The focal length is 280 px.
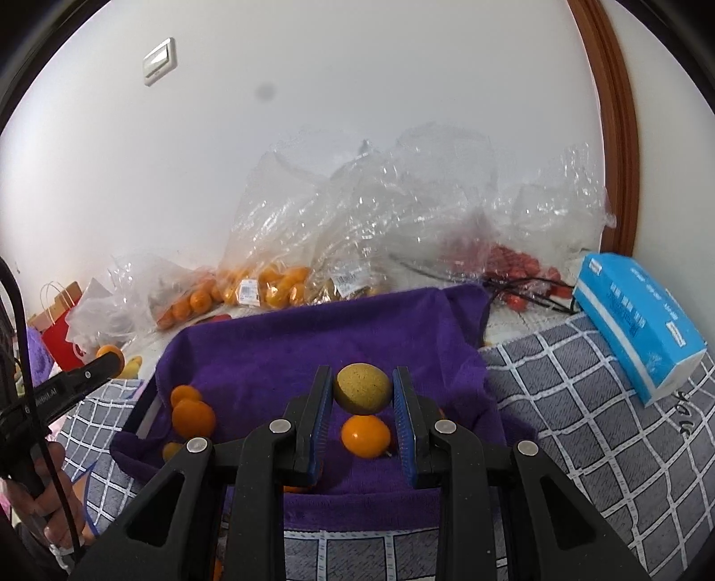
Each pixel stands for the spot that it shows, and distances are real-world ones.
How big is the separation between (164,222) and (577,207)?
0.708 metres

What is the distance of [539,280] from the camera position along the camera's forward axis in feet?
0.907

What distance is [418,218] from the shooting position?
0.268 meters

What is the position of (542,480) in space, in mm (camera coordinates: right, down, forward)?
(47, 46, 50)

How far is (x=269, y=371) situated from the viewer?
26.9 cm

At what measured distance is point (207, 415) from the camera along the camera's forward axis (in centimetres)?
19.6

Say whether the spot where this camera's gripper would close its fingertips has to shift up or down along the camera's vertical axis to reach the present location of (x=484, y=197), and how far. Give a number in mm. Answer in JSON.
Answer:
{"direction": "up", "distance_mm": 137}

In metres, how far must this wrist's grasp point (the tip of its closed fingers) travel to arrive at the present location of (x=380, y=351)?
0.134

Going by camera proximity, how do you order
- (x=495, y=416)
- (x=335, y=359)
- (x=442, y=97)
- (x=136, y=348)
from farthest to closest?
(x=136, y=348), (x=442, y=97), (x=335, y=359), (x=495, y=416)

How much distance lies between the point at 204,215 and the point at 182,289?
0.475ft

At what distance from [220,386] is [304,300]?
15.7cm

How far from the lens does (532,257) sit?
0.305 m

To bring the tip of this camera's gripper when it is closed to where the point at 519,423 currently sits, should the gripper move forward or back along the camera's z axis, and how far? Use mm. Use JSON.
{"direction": "forward", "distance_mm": 30}

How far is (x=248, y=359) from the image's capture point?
292mm

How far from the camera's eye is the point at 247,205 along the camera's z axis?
13.85 inches

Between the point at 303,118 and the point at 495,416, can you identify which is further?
the point at 303,118

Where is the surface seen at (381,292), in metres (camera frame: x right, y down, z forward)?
(0.022, -0.014, 0.326)

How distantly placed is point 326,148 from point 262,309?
0.842 feet

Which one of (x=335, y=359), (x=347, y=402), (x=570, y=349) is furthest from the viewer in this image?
(x=335, y=359)

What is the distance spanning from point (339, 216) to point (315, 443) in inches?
12.28

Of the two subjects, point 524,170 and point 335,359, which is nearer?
point 335,359

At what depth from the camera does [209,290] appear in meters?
0.434

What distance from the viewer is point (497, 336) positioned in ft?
0.819

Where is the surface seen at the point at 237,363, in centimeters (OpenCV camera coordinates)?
(-14.3, 6.7, 28.8)

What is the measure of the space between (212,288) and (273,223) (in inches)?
6.94

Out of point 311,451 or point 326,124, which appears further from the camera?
point 326,124

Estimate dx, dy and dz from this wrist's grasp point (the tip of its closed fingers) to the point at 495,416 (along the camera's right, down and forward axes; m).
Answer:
(0.081, 0.032, 0.017)
